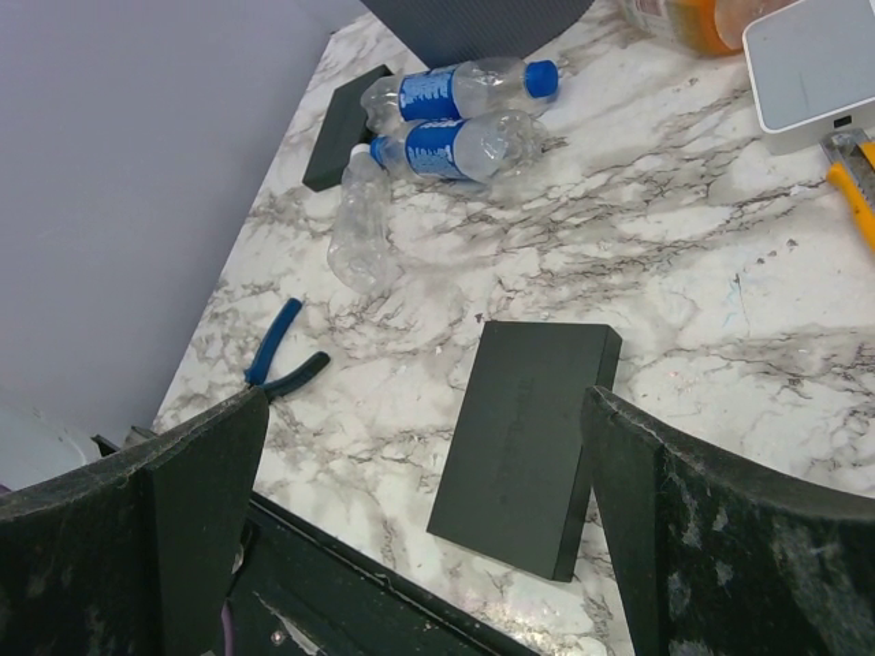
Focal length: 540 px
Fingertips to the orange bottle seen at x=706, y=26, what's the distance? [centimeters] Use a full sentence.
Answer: The straight-line distance between the gripper tips and the orange bottle seen at x=706, y=26 is 37.4 cm.
